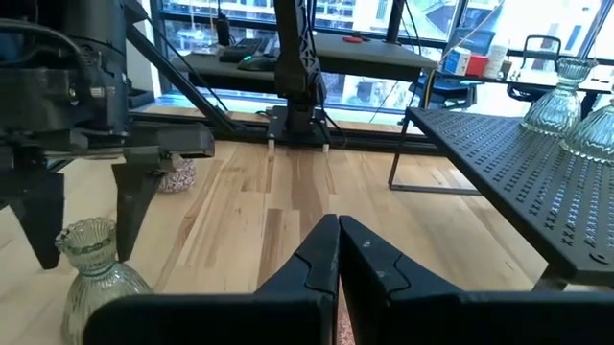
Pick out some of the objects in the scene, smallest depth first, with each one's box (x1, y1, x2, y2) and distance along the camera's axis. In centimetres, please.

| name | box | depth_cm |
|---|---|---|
| clear ribbed glass | [56, 218, 153, 345] | 22.4 |
| black metal rack | [410, 108, 614, 289] | 24.4 |
| clear ribbed glass | [521, 58, 598, 136] | 39.6 |
| black keyboard | [219, 38, 270, 63] | 106.2 |
| red object | [465, 54, 488, 78] | 209.2 |
| black office chair | [508, 34, 561, 104] | 296.8 |
| black office chair | [409, 28, 495, 109] | 301.7 |

